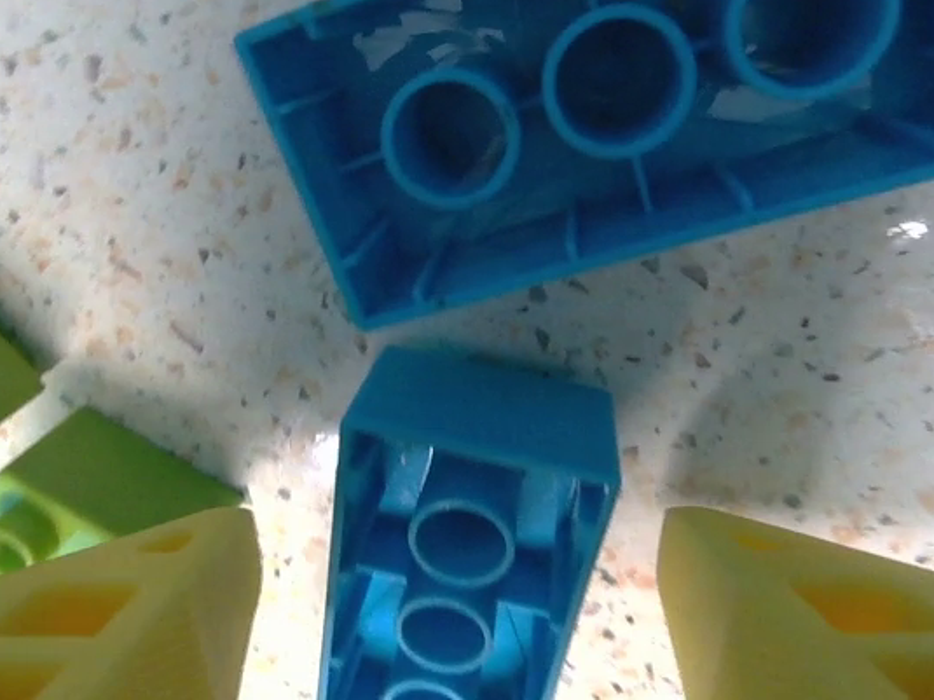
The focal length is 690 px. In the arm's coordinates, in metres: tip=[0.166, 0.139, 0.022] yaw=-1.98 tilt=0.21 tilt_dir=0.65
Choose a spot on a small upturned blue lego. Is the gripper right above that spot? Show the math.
Small upturned blue lego: at (472, 543)
Spot straight below the gripper: (457, 541)
Gap right in the picture ≈ 0.002 m
Gap up in the picture ≈ 0.002 m
Picture right, in the arm's axes = (cos(yaw), sin(yaw)) = (cos(-1.98), sin(-1.98)) = (-0.398, -0.917)
Picture up, in the arm's axes = (-sin(yaw), cos(yaw)) = (0.917, -0.398)
Move = gap right × picture right + gap up × picture up = 0.002 × (-0.398, -0.917) + 0.002 × (0.917, -0.398) = (0.001, -0.003) m
Target = tip + move = (0.166, 0.139) + (0.001, -0.003) = (0.167, 0.136) m
Length of the move = √(0.001² + (-0.003)²) = 0.003 m
Lined up (within 0.02 m)? 0.003 < 0.02, so yes
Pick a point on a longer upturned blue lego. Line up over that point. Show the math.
Longer upturned blue lego: at (620, 72)
Spot straight below the gripper: (457, 541)
Gap right in the picture ≈ 0.018 m
Gap up in the picture ≈ 0.060 m
Picture right, in the arm's axes = (cos(yaw), sin(yaw)) = (cos(-1.98), sin(-1.98)) = (-0.398, -0.917)
Picture up, in the arm's axes = (-sin(yaw), cos(yaw)) = (0.917, -0.398)
Move = gap right × picture right + gap up × picture up = 0.018 × (-0.398, -0.917) + 0.060 × (0.917, -0.398) = (0.048, -0.040) m
Target = tip + move = (0.166, 0.139) + (0.048, -0.040) = (0.214, 0.099) m
Length of the move = √(0.048² + (-0.040)²) = 0.062 m
Lined up already (within 0.02 m)? 0.062 ≥ 0.02, so no
